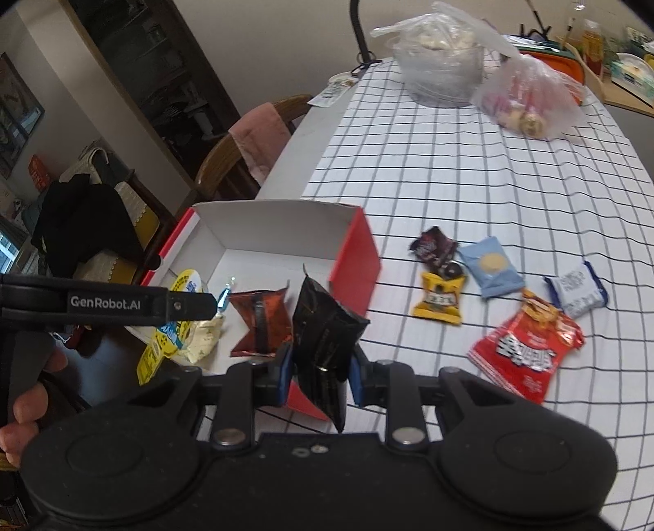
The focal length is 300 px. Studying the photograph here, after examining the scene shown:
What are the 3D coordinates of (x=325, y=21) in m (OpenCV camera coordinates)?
(0.014, -0.830, 0.720)

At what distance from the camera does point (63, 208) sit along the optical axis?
1.132 metres

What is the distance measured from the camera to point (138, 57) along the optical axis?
218.1cm

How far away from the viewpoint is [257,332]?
13.10 inches

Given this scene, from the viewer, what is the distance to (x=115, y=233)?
1.398m

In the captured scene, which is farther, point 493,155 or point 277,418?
point 493,155

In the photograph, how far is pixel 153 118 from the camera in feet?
8.862

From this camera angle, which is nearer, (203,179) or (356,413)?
(356,413)

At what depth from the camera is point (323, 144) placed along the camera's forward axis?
0.595 m

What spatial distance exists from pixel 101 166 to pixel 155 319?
1.940 meters

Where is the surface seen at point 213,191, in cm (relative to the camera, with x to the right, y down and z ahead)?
(-27.4, -22.0, 72.1)

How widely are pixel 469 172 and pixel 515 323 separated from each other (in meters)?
0.272

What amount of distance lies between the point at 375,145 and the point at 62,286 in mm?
557

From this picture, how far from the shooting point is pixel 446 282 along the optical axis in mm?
315

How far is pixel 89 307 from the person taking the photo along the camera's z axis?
10.0 cm

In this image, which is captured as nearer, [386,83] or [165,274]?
[165,274]

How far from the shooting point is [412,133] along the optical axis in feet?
1.718

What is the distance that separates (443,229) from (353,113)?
1.355ft

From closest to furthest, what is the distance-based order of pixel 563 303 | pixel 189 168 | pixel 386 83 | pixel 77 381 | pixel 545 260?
pixel 563 303, pixel 545 260, pixel 386 83, pixel 77 381, pixel 189 168

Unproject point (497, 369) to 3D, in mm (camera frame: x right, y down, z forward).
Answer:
(177, 92, 258)

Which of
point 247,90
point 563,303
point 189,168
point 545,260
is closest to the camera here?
point 563,303

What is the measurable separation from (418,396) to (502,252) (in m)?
0.328

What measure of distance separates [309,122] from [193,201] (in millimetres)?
1714
